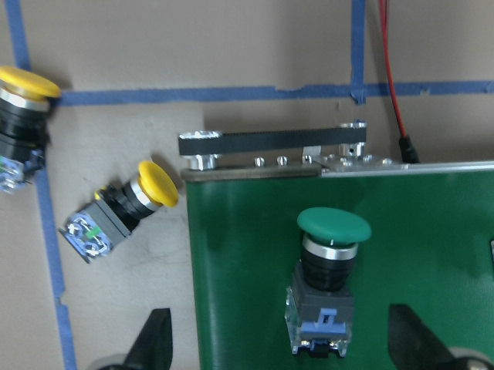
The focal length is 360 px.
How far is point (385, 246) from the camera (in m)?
0.219
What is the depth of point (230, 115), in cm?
26.7
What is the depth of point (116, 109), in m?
0.260
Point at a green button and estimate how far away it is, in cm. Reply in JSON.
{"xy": [326, 223], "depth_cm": 19.4}
